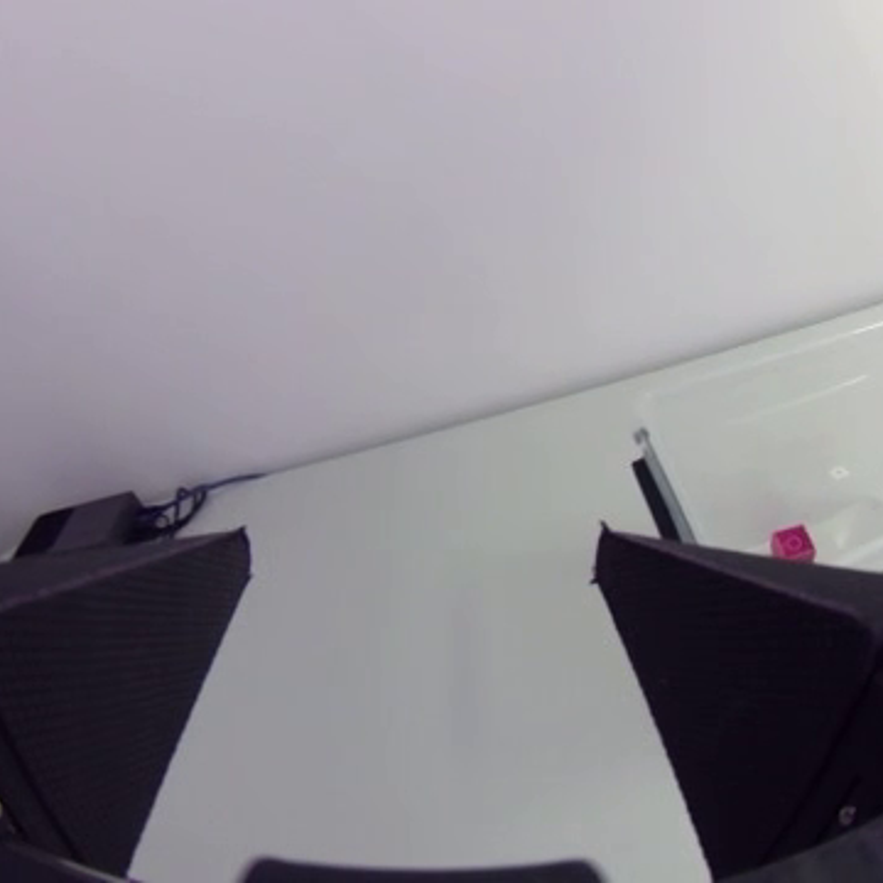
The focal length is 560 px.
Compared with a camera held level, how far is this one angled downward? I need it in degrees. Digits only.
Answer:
35
